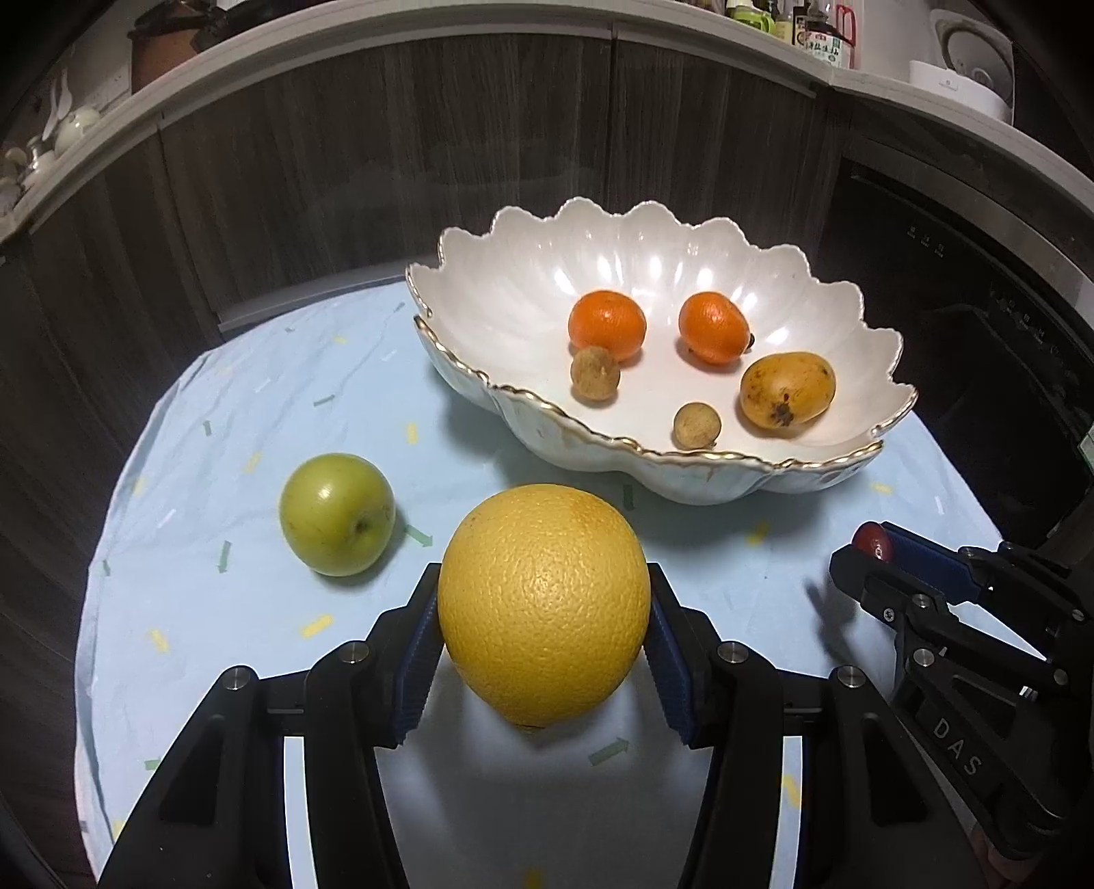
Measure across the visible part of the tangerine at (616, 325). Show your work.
Actual size ≈ 4.4 cm
Opposite edges: (571, 311), (644, 335)
Apparent size = √((644 - 571)² + (335 - 311)²) = 77 px
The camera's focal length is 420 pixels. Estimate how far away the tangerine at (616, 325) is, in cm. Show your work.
Distance = focal length · actual size / apparent size = 420 · 4.4 / 77 = 24.0 cm
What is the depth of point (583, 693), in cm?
8.3
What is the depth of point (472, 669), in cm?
8.6
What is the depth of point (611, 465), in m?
0.145
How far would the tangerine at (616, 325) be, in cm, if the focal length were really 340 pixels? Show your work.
Distance = focal length · actual size / apparent size = 340 · 4.4 / 77 = 19.4 cm
